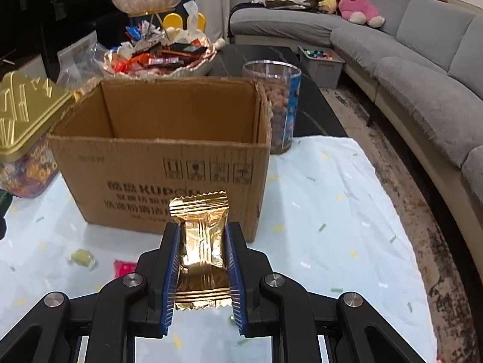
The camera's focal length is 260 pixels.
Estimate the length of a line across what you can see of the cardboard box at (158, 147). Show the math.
Real size ≈ 20.4 cm
Edge pixels: (152, 232), (164, 79)
Size in pixels = sqrt((164 - 152)^2 + (232 - 79)^2) = 153 px
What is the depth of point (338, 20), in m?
1.678
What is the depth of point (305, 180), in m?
0.392
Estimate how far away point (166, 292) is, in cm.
7.0
